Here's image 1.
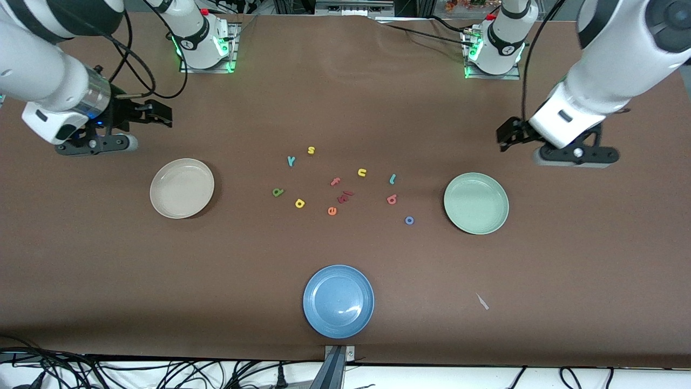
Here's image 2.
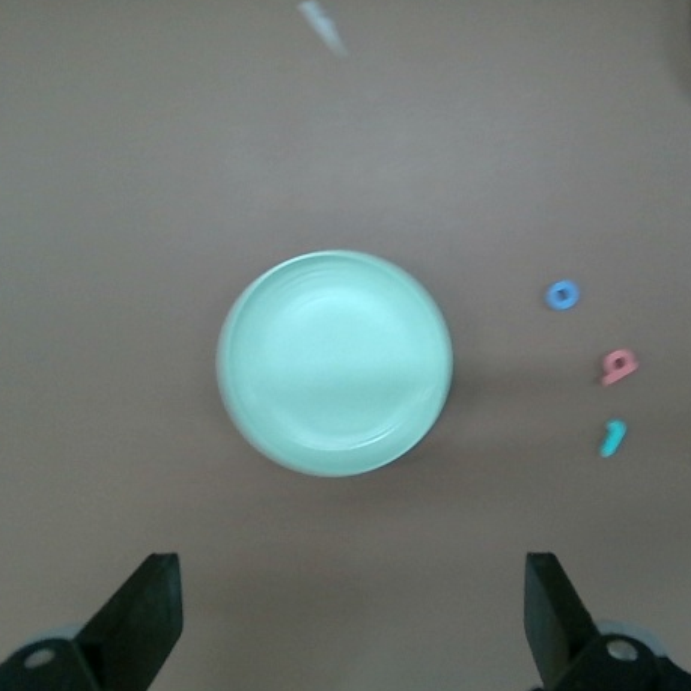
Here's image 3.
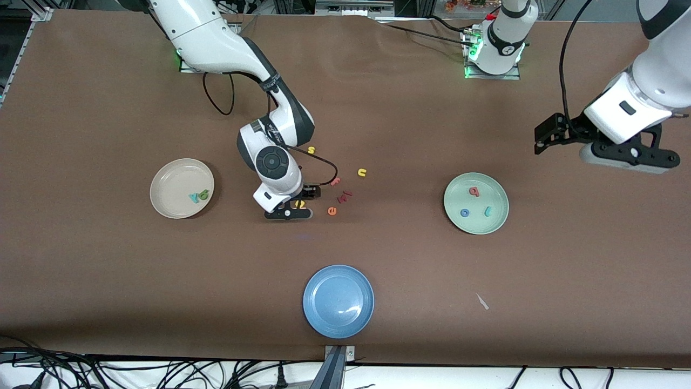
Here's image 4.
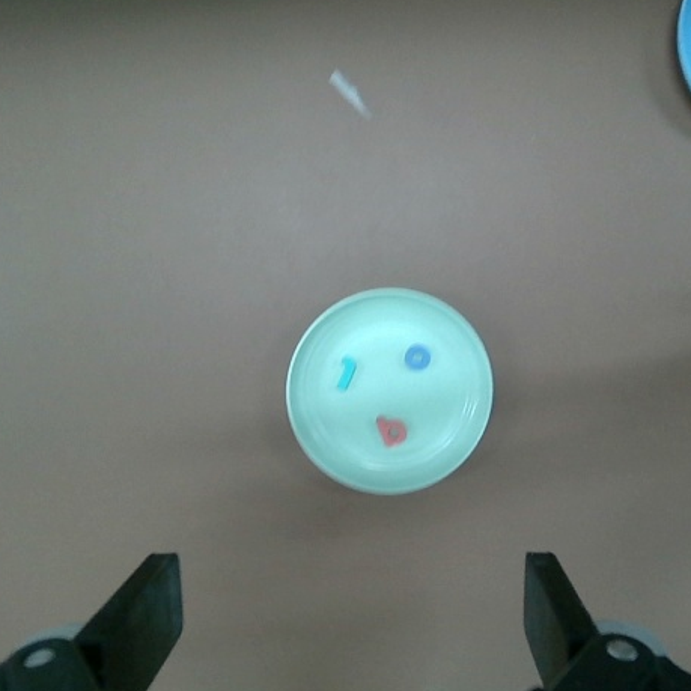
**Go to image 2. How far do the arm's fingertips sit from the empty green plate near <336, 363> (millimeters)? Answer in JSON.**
{"estimate_mm": 365}

